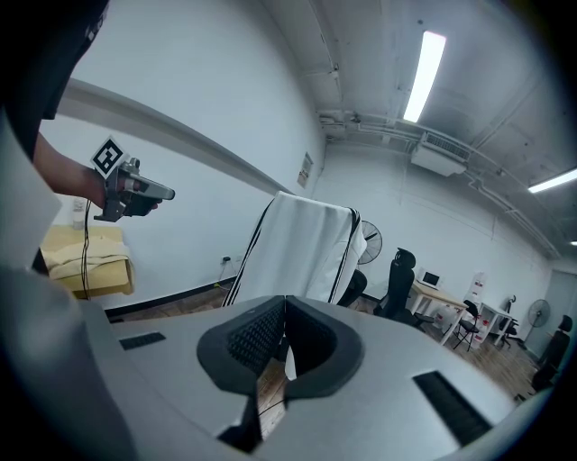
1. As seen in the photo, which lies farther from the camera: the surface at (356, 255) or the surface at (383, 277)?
surface at (383, 277)
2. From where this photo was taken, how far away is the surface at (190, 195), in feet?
3.2
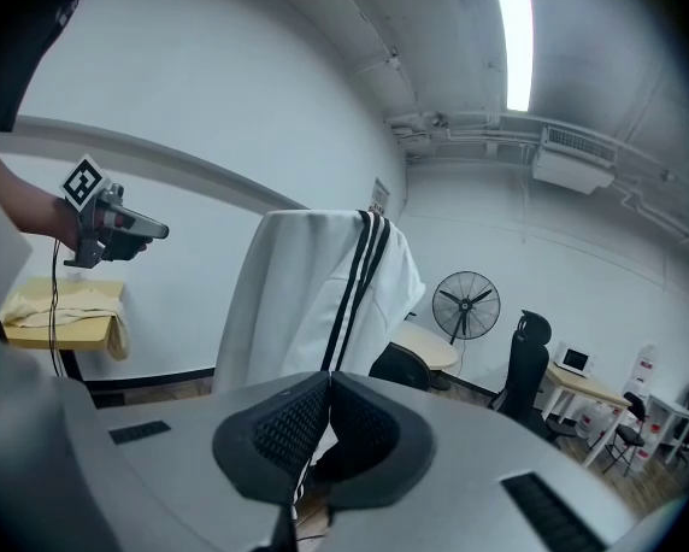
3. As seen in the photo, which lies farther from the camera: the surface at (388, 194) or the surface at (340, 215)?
surface at (388, 194)
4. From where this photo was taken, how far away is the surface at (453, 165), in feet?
7.7
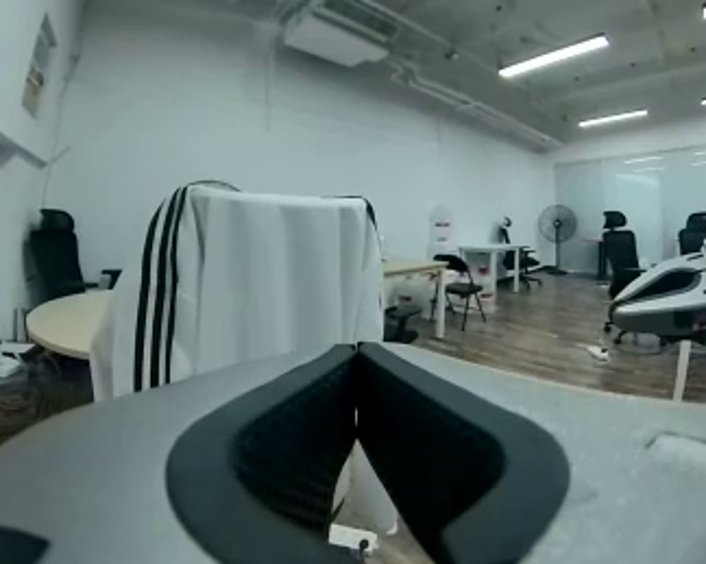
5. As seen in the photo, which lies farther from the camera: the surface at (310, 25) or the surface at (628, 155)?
surface at (628, 155)
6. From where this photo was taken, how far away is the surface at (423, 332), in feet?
11.3
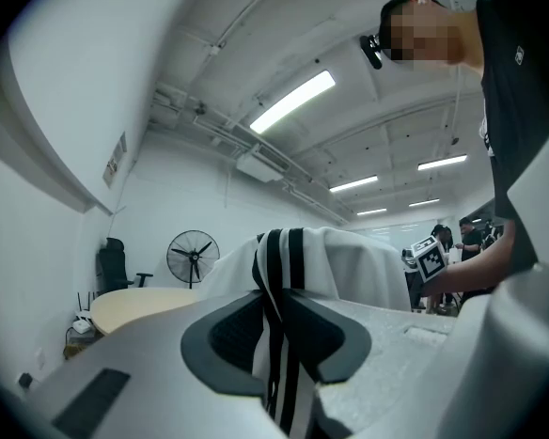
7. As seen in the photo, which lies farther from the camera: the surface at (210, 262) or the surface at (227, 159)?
surface at (227, 159)
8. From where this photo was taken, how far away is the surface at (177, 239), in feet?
5.9
